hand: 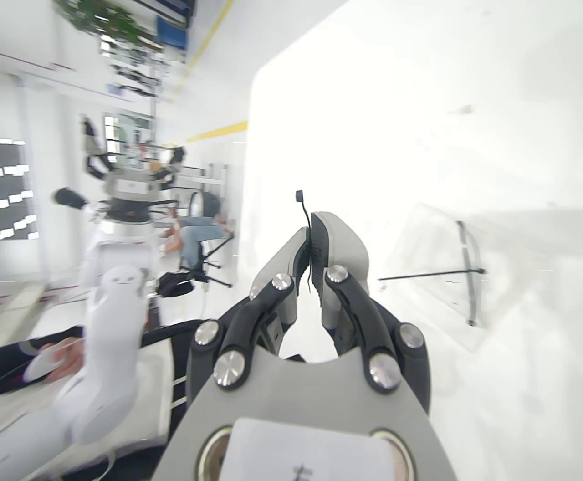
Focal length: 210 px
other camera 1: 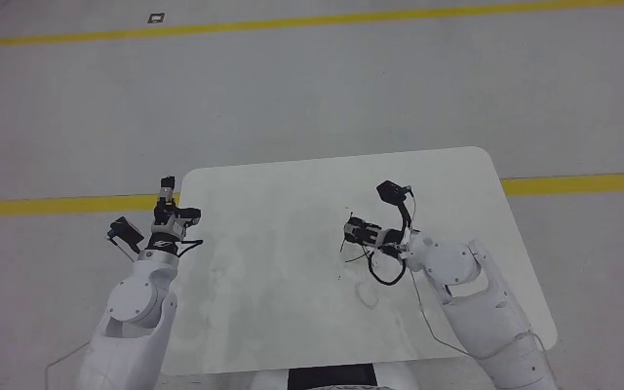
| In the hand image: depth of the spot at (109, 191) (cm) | 33.2 |
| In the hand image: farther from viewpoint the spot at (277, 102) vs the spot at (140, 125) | spot at (140, 125) |
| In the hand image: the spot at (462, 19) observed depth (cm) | 18.9 |
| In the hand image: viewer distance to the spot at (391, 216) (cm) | 24.6 |
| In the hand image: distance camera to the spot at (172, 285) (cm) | 216.7 |
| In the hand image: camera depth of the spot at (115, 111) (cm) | 487.1 |
